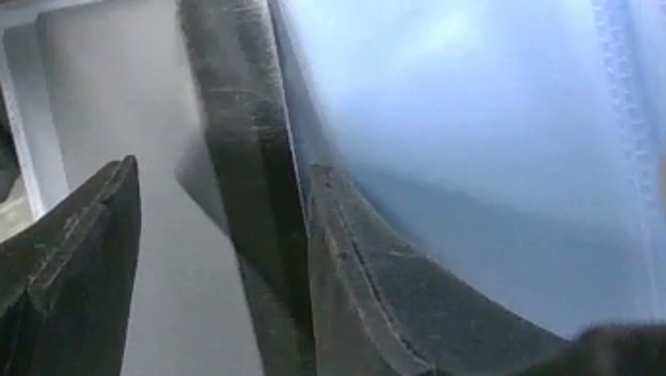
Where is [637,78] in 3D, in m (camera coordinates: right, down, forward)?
(0.042, -0.015, 0.119)

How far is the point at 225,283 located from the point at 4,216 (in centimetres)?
7.5

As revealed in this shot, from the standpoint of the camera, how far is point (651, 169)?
122 mm

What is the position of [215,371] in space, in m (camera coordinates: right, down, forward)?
(-0.024, 0.037, 0.177)

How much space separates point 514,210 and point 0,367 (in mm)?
85

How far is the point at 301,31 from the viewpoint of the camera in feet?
0.467

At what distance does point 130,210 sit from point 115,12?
0.144ft

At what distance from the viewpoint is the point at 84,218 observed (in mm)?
113

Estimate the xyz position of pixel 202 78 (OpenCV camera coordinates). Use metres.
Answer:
(-0.025, -0.021, 0.156)

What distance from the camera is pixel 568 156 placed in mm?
127

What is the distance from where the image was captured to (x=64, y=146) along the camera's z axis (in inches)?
7.02

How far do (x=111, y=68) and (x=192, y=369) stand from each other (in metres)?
0.065

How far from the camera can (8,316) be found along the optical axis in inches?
3.17

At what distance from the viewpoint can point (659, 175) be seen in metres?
0.122

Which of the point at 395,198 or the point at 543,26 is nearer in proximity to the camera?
the point at 543,26

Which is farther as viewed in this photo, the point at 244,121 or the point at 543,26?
the point at 244,121

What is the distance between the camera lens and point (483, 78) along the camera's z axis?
0.129 metres

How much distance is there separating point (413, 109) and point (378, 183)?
0.049 ft

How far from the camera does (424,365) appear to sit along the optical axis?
67mm

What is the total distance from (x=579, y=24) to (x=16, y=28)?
0.387 feet
